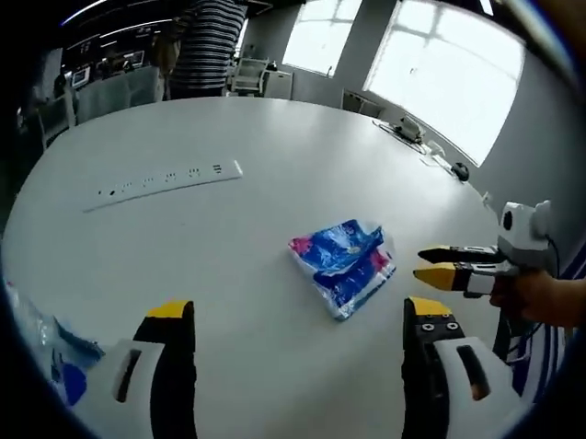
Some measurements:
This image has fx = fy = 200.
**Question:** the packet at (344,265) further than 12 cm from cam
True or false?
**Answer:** true

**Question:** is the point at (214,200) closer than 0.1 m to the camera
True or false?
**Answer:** false

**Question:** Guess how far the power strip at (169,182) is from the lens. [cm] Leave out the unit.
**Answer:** 26.2

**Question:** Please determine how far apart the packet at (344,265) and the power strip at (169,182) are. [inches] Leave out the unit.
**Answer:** 11.2

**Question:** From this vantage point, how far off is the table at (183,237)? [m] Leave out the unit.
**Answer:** 0.207

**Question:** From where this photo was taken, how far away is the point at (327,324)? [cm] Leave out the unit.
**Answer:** 18.1

